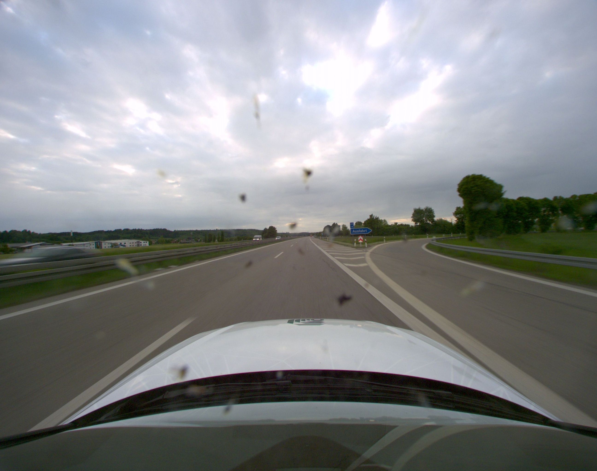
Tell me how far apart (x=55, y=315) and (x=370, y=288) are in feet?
23.2

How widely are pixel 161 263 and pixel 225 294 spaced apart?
27.6 ft

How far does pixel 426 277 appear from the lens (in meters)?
7.61

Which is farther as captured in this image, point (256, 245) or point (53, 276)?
point (256, 245)

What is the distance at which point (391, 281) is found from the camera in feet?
23.1

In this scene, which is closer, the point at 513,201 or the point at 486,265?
the point at 486,265

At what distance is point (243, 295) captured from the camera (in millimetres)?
5728

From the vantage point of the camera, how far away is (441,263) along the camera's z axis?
1126cm

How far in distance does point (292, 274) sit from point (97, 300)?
18.5 ft

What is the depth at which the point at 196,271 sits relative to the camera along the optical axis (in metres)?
10.2

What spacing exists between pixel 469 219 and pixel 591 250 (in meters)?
21.1

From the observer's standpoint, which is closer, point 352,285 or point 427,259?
point 352,285

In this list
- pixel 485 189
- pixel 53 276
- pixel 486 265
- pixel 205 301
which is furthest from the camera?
pixel 485 189

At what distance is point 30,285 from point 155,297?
391 centimetres

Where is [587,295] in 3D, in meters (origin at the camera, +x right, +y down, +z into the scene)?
(6.69, 1.42, 5.25)

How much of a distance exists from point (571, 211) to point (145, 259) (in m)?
93.9

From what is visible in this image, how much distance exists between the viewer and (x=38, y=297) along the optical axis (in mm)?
5914

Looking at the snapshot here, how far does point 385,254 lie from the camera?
16.9 m

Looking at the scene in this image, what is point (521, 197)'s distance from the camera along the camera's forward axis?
58381 millimetres

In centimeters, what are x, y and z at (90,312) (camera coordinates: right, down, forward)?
(-432, 159, 456)

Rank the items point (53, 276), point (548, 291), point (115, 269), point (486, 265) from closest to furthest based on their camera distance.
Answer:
point (548, 291) < point (53, 276) < point (115, 269) < point (486, 265)

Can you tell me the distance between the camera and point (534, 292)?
18.3 ft

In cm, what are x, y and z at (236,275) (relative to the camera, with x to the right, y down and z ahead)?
(-256, 159, 865)
